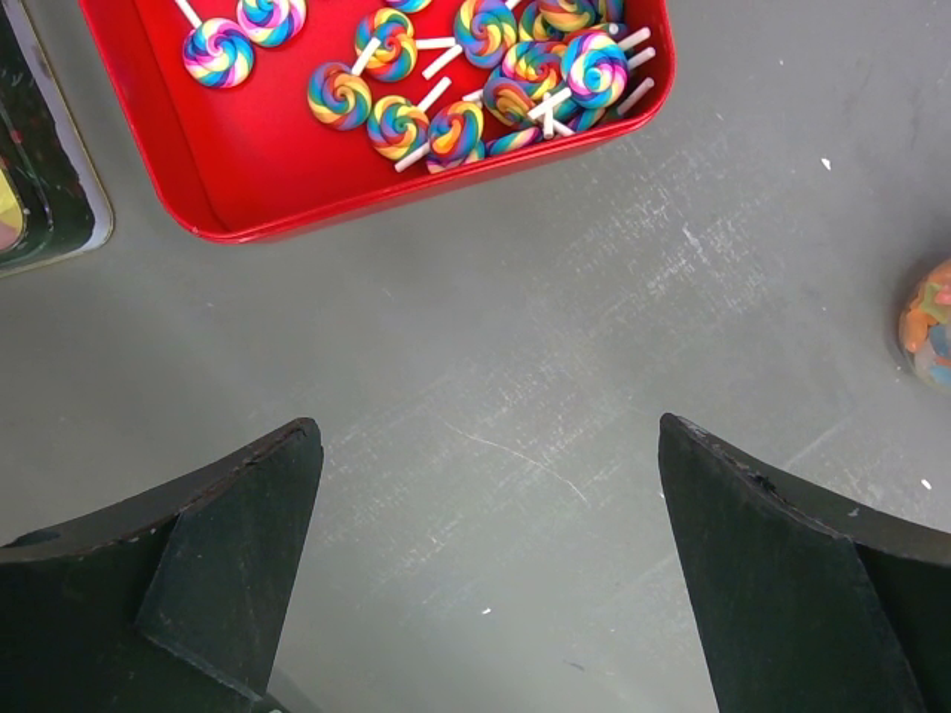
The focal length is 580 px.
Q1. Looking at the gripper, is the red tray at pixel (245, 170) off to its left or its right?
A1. Left

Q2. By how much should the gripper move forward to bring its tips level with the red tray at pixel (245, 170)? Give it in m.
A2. 0.13 m

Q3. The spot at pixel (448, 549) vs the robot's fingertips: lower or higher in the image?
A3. Lower

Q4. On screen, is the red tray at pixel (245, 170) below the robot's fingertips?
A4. No

